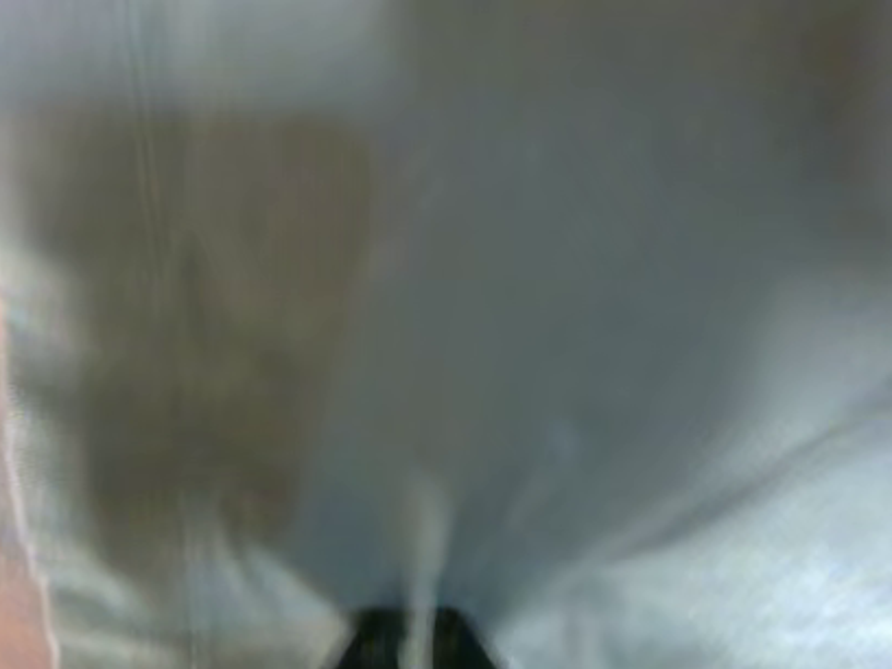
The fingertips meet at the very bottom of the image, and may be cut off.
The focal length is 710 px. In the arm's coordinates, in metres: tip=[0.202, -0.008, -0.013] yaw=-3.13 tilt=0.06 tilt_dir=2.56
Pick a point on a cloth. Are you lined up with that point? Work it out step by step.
Cloth: at (556, 315)
Going straight down, the gripper lands at: (408, 646)
Gap right in the image: about 0.015 m
Gap up in the image: about 0.048 m
Image right, in the arm's axes = (cos(yaw), sin(yaw)) = (cos(-3.13), sin(-3.13)) = (-1.000, -0.012)
Image up, in the arm's axes = (-sin(yaw), cos(yaw)) = (0.012, -1.000)
Move = gap right * image right + gap up * image up = 0.015 * (-1.000, -0.012) + 0.048 * (0.012, -1.000) = (-0.014, -0.048) m
Goal = tip + move = (0.202, -0.008) + (-0.014, -0.048) = (0.188, -0.056) m
Length of the move = sqrt((-0.014)^2 + (-0.048)^2) = 0.050 m
Lined up (within 0.02 m)? 0.050 >= 0.02, so no
